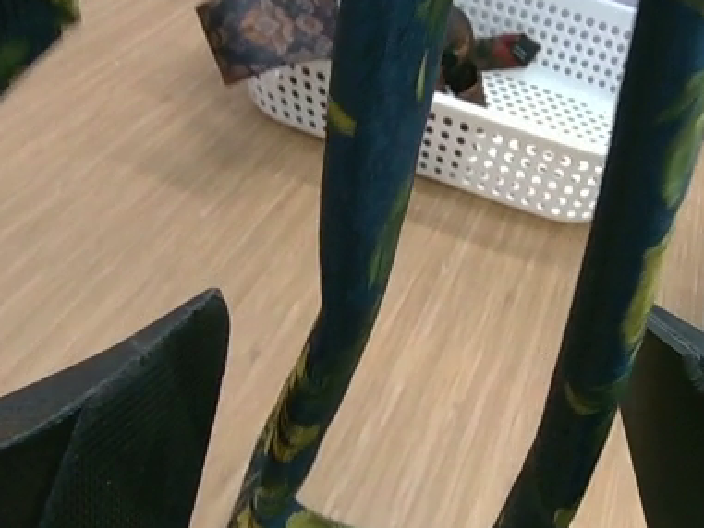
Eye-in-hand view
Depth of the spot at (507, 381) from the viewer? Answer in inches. approx. 16.2 in
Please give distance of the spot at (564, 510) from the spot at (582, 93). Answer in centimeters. approx. 58.4 cm
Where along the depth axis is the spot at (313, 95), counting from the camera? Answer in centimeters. approx. 50.7 cm
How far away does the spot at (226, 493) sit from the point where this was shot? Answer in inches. approx. 13.9 in
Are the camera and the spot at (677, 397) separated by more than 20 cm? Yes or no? no
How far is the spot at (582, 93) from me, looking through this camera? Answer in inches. approx. 24.8 in
